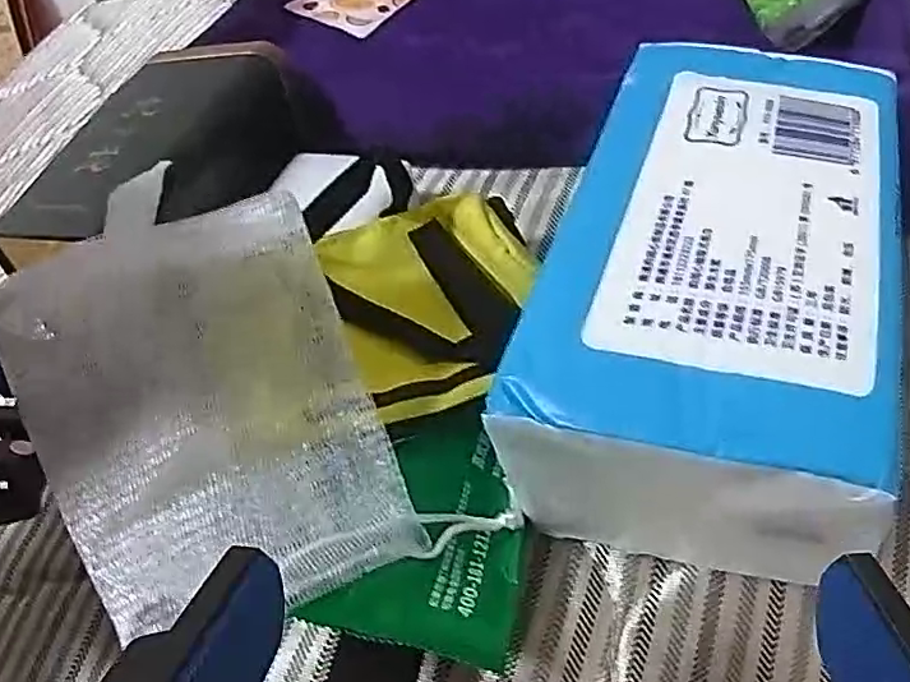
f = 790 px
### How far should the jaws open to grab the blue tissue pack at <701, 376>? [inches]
roughly 3.4in

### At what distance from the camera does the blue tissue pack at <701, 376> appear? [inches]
About 6.4in.

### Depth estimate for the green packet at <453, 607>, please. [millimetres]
About 177mm from the camera.

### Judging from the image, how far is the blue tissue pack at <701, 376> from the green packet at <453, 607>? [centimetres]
~7.9cm

